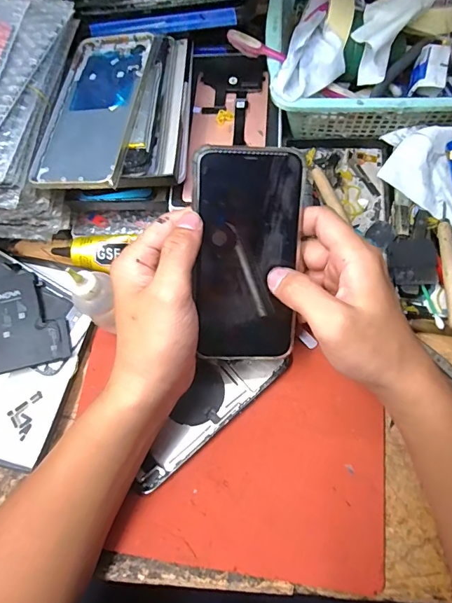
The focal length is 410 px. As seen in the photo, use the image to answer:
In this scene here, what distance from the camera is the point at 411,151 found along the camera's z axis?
0.370m

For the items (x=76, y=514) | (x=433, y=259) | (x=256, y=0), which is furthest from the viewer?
(x=256, y=0)

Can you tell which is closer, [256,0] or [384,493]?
[384,493]

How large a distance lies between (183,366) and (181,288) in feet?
0.169

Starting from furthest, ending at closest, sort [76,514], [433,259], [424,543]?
[433,259]
[424,543]
[76,514]

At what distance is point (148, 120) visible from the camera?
0.341 metres

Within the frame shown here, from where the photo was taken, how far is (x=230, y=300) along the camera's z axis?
295 millimetres

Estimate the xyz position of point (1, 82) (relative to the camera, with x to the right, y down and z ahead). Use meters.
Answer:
(-0.171, -0.167, 0.309)

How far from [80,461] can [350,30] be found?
0.410 meters

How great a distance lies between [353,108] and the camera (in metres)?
0.347

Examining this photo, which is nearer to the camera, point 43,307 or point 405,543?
point 405,543

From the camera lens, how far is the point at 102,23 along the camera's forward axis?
38.3cm

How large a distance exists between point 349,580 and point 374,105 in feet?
1.214

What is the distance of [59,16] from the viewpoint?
0.327 meters

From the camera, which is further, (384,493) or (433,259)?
(433,259)

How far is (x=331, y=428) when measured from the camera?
1.072 feet

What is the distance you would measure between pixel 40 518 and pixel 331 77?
41.4 cm

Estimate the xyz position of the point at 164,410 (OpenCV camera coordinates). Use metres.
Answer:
(-0.042, 0.075, 0.281)

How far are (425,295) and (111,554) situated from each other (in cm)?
33.2

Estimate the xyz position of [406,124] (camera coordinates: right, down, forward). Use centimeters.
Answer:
(16.7, -16.4, 37.2)

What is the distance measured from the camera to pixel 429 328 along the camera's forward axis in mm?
350

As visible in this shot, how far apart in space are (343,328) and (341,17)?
0.284 m

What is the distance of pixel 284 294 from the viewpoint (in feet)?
0.850
